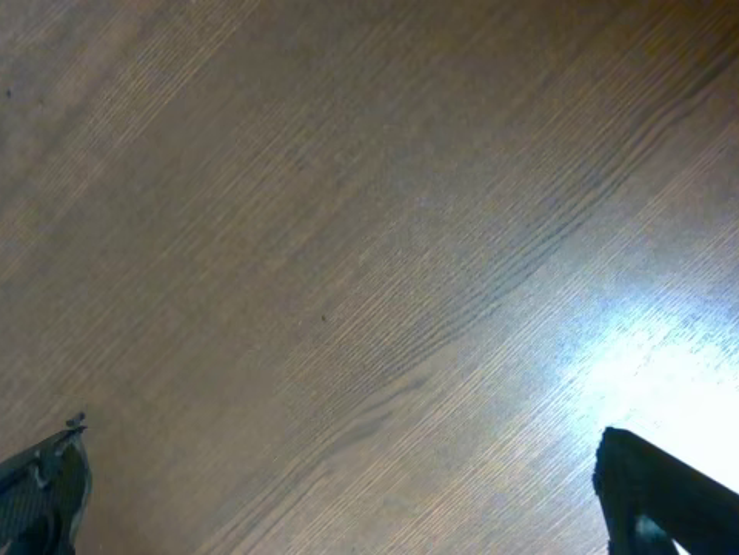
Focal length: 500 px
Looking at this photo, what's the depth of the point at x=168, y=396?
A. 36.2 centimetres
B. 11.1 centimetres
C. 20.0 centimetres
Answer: A
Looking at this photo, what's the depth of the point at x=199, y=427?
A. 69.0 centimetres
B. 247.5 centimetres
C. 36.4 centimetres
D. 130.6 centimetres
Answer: C
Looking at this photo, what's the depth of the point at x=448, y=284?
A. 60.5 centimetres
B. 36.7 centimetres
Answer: B
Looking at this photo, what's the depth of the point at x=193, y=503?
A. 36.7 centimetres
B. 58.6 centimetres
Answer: A
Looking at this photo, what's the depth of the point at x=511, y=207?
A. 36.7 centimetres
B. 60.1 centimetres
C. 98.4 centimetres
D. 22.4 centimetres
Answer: A
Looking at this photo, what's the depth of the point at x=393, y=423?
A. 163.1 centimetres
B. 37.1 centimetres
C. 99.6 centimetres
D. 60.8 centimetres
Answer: B
